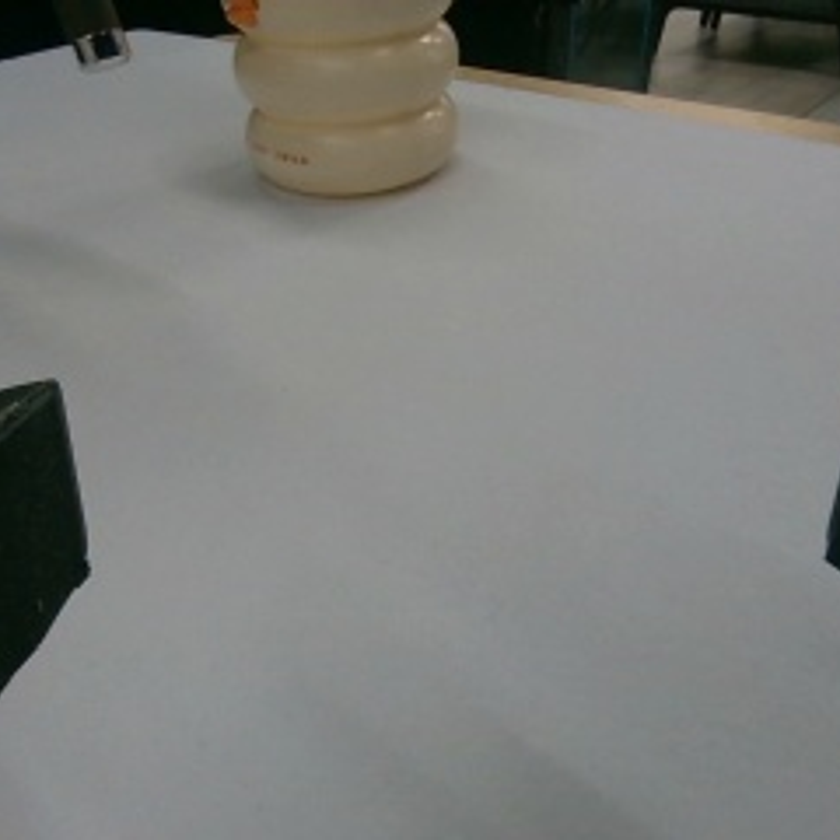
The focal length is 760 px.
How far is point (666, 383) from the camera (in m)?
0.23
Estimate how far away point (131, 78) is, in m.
0.55
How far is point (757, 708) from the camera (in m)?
0.14
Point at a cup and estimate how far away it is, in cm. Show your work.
Pixel: (348, 96)
Endpoints: (250, 98), (449, 98)
Size in the image = 449 − 250 = 199 px
True size ≈ 8.9 cm
Depth = focal length × true size ÷ size in the image = 760 × 8.9 ÷ 199 = 34.0 cm
